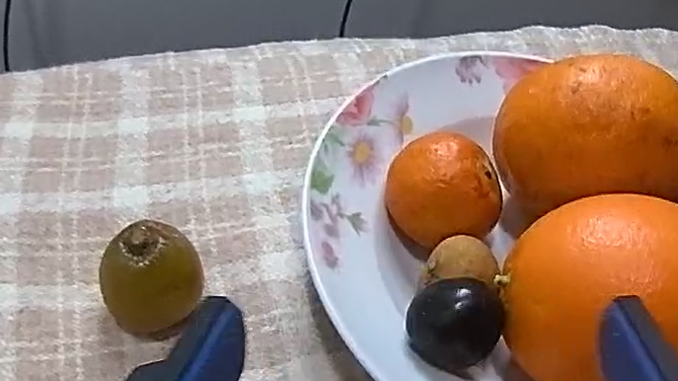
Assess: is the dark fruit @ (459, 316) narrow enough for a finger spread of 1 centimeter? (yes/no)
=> no
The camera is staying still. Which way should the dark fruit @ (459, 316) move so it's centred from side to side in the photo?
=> left
